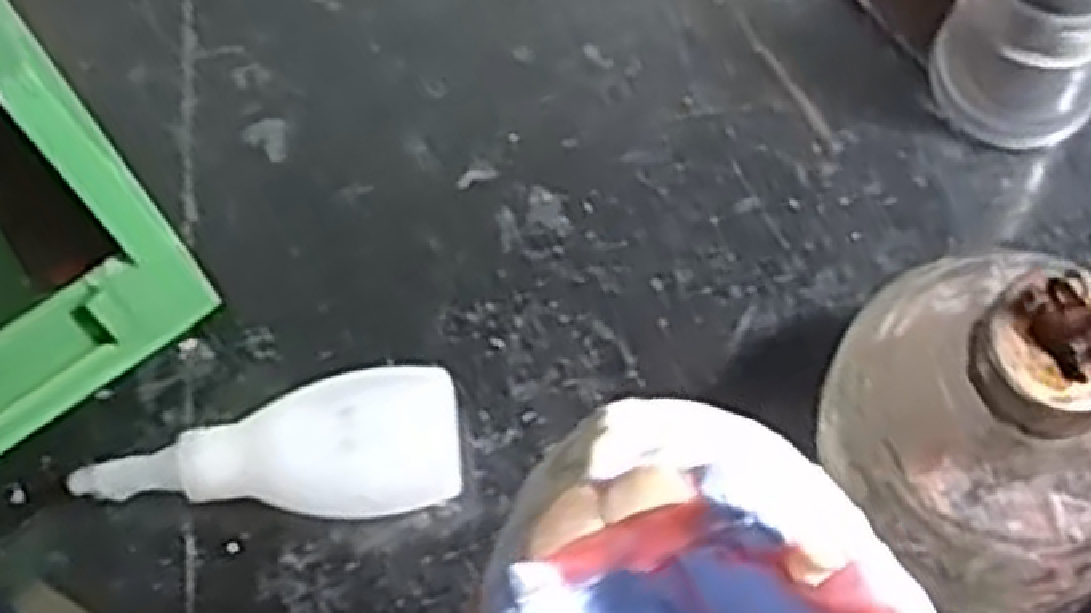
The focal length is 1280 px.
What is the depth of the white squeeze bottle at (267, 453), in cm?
30.0
